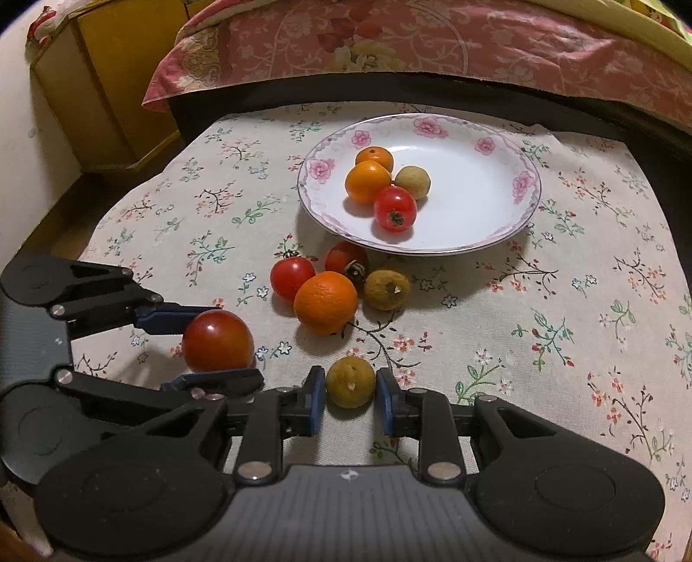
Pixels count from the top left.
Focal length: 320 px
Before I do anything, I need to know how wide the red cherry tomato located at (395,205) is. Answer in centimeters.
About 2.8 cm.

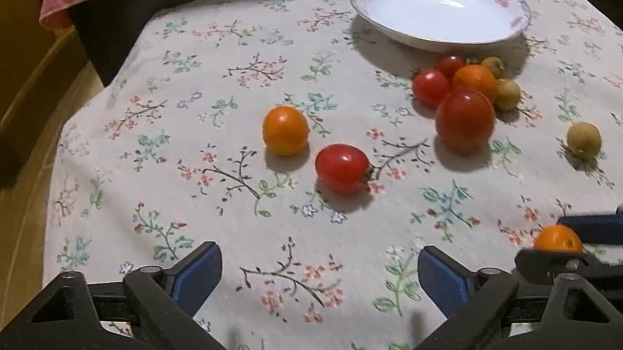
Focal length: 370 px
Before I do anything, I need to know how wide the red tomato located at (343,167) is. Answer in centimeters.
About 3.4 cm.

